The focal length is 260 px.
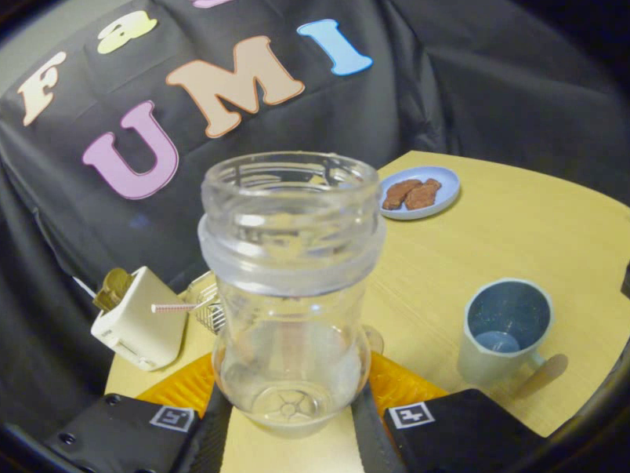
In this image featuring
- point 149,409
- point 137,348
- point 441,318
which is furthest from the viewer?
point 137,348

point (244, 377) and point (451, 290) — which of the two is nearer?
point (244, 377)

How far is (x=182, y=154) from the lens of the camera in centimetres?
62.6

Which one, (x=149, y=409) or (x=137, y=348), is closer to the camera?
(x=149, y=409)

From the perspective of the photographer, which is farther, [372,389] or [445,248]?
[445,248]

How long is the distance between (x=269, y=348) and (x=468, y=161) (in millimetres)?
740

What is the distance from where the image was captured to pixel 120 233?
2.080 ft

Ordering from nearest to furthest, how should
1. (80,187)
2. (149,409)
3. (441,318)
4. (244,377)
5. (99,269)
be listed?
(149,409), (244,377), (441,318), (80,187), (99,269)

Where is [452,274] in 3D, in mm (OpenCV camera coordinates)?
(192, 58, 316)

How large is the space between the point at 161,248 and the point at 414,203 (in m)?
0.72

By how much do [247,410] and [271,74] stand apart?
0.84 metres

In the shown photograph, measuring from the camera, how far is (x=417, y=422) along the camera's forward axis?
57 mm

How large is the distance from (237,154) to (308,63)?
1.365 ft

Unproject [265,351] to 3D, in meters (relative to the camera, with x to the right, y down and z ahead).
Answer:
(-0.017, 0.047, 0.082)

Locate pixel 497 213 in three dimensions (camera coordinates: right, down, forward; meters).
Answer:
(0.323, -0.050, 0.369)

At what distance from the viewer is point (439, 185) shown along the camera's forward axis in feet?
1.66

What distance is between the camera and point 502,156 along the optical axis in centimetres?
76.9

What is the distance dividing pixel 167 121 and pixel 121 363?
2.492ft

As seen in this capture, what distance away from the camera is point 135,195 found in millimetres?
617

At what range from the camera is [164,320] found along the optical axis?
15.87 inches

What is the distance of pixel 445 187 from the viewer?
19.67 inches

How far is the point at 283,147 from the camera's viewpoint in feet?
2.33

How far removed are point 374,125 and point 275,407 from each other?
34.51 inches
